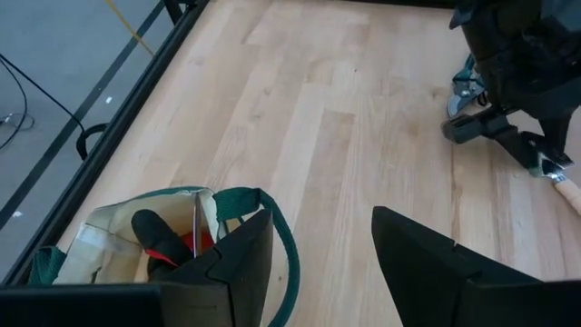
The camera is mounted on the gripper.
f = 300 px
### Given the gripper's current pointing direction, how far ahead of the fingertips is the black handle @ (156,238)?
4.3 in

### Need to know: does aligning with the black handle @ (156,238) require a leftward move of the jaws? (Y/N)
Y

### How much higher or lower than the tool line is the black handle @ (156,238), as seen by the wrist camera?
down 3.3 in

